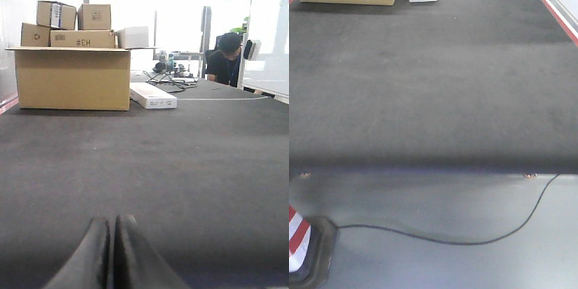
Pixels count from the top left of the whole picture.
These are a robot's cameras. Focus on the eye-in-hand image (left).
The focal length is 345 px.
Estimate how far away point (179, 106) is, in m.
1.51
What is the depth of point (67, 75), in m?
1.35
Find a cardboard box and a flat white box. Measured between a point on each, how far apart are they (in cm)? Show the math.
Cardboard box: pixel (73, 78), depth ≈ 136.0 cm
Flat white box: pixel (153, 96), depth ≈ 147.9 cm
Gap across the image ≈ 33.2 cm
Depth gap = 147.9 - 136.0 = 11.9 cm
Straight-line distance = sqrt(gap across the image^2 + depth gap^2) = sqrt(33.2^2 + 11.9^2) = 35.3 cm
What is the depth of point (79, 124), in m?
1.16
